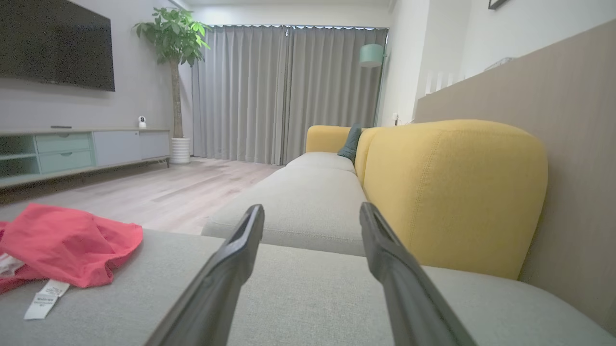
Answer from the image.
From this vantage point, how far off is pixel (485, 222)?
53.5 cm

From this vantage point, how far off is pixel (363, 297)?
35.6 cm

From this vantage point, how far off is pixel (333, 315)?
31.4 cm

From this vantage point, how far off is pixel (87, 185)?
205.9 cm

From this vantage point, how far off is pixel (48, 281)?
32.4 cm

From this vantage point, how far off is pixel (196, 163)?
351.7 cm

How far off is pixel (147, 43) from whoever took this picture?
290.3 cm

